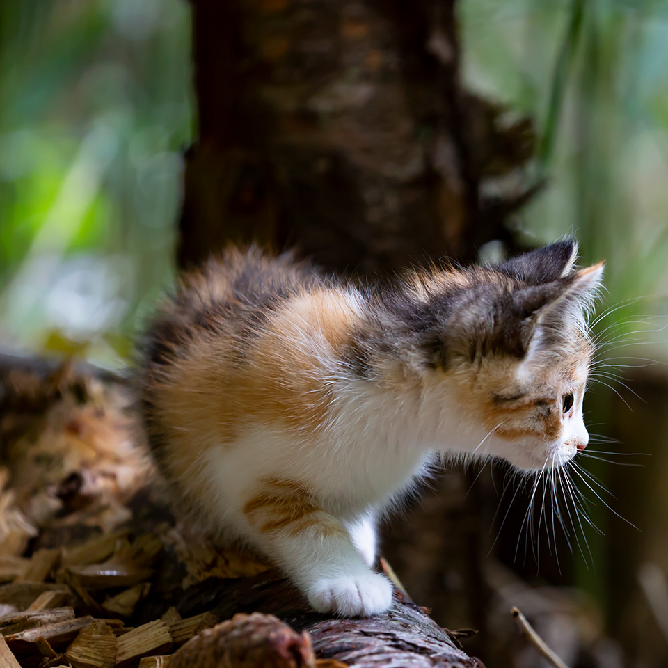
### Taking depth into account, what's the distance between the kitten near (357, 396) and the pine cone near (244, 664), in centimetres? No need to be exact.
They're about 14 cm apart.

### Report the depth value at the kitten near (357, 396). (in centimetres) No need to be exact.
Depth: 49 cm.

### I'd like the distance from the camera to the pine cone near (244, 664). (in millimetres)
The pine cone near (244, 664) sits about 387 mm away.

